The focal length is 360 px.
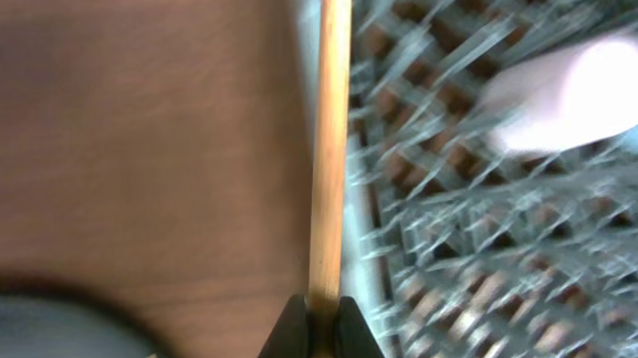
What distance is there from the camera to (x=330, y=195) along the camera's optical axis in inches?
3.11

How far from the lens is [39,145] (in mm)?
301

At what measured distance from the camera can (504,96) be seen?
262 mm

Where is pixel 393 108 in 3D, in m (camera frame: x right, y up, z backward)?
(0.063, 0.060, -0.307)

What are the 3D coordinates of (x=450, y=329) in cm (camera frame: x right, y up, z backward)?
(11.3, -12.9, -30.4)

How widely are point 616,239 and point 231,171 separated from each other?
13.51 inches

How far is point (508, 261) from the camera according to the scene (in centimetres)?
30.7

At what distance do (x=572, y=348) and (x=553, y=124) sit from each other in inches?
8.62

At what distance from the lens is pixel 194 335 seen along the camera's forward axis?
30.5 centimetres

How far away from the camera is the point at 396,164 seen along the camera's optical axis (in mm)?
303

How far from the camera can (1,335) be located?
0.293m

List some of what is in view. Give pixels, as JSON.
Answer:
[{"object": "chopstick", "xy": [330, 151]}]

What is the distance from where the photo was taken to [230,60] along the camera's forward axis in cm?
31.0

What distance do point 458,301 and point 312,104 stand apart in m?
0.211

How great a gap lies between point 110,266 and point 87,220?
44 mm
